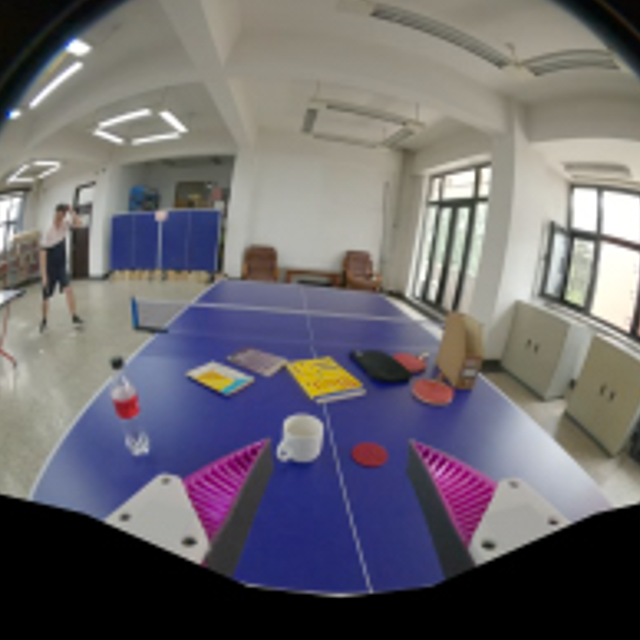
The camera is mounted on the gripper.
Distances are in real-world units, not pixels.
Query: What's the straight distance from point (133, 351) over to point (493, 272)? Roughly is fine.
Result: 4.2 m
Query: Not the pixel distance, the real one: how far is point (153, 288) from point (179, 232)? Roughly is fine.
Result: 1.4 m
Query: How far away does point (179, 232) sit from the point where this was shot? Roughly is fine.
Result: 5.6 m
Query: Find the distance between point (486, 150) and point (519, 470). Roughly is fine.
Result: 4.4 m
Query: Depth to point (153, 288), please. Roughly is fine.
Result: 5.1 m
